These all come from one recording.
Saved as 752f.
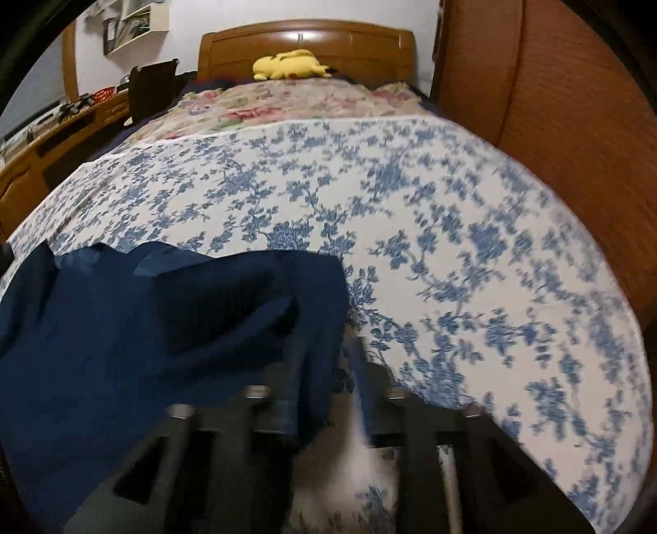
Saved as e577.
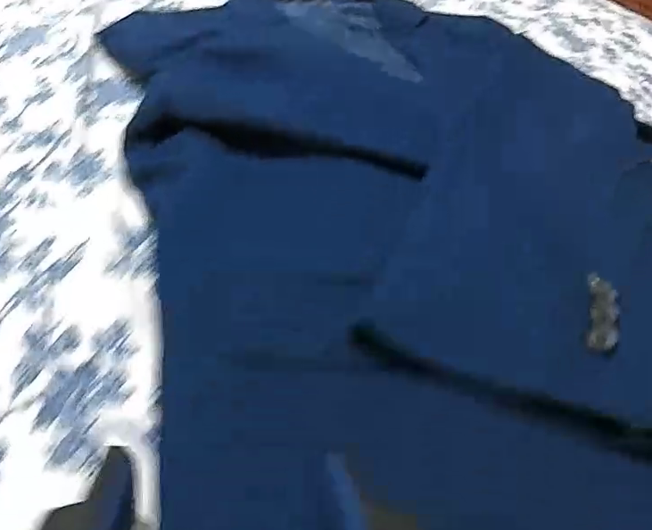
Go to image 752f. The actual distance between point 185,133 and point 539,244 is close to 88 centimeters.
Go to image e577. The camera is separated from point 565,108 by 40 centimeters.
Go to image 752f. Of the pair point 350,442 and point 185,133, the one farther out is point 185,133.
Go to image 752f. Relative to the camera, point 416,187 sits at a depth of 33 centimeters.
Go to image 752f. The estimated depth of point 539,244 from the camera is 25 centimeters.
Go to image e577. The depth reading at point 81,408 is 15 centimeters.
